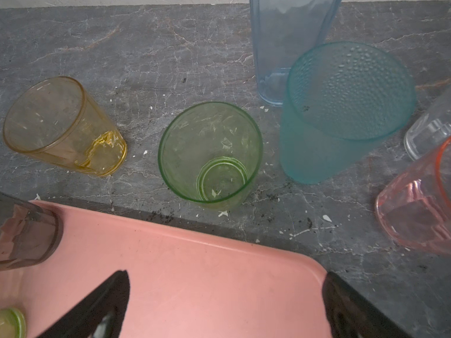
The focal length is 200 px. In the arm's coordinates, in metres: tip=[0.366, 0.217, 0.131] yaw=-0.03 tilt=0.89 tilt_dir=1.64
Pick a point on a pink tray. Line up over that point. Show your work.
Pink tray: pixel (217, 290)
Going straight down, the gripper lands at: (237, 269)
Gap right in the image ≈ -0.022 m
Gap up in the image ≈ -0.017 m
Image right, in the arm's axes = (cos(yaw), sin(yaw)) = (cos(-0.03), sin(-0.03)) = (1.000, -0.030)
Image up, in the arm's axes = (-sin(yaw), cos(yaw)) = (0.030, 1.000)
Move = gap right · image right + gap up · image up = -0.022 · (1.000, -0.030) + (-0.017) · (0.030, 1.000) = (-0.023, -0.016) m
Target = tip + move = (0.366, 0.217) + (-0.023, -0.016) = (0.343, 0.201) m
Length of the move = √((-0.023)² + (-0.016)²) = 0.028 m
Lined up already (within 0.02 m)? 0.028 ≥ 0.02, so no
